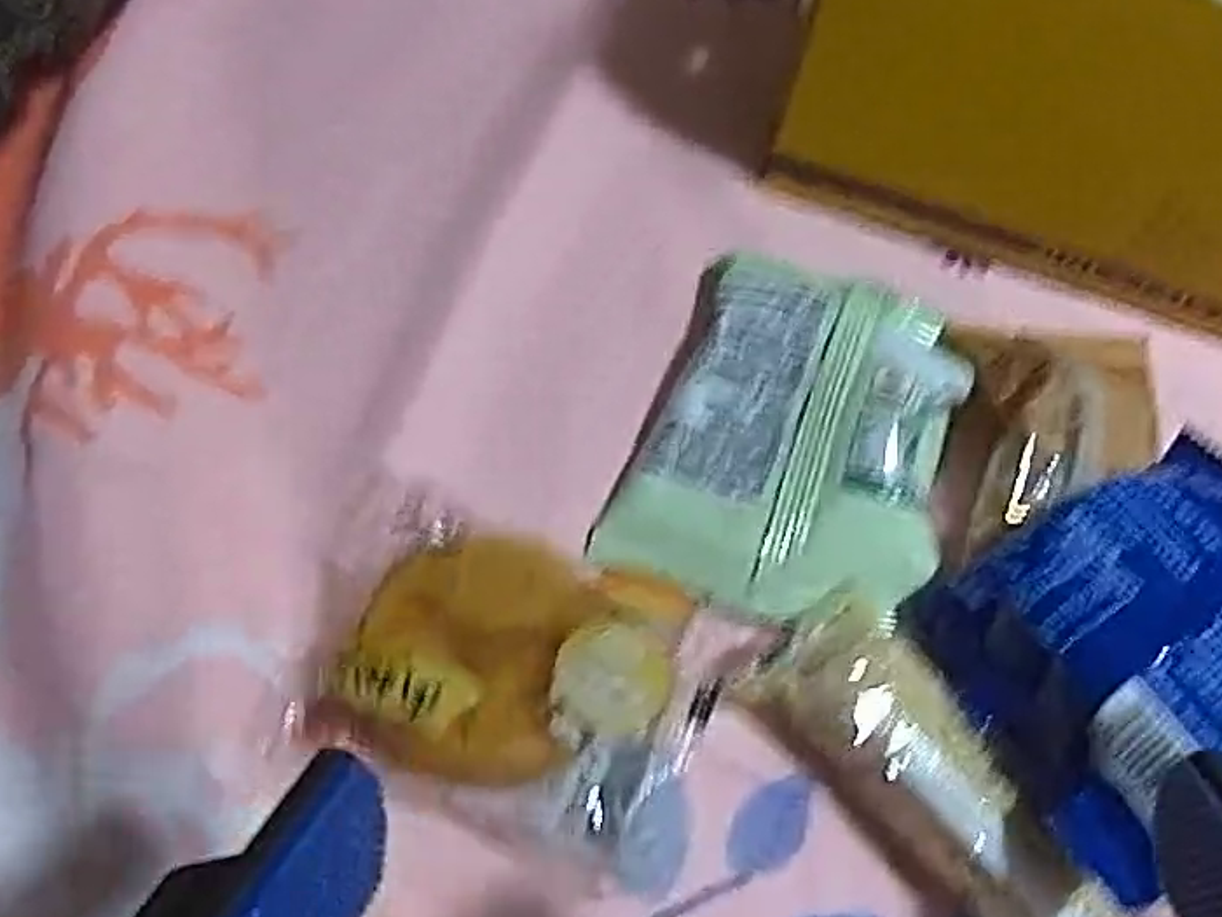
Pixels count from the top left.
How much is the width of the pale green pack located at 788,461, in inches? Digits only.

2.7

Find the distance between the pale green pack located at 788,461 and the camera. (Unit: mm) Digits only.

263

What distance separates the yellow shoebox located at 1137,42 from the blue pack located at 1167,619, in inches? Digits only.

5.9

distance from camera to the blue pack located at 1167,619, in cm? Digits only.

22.1

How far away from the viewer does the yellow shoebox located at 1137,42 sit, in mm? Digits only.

256

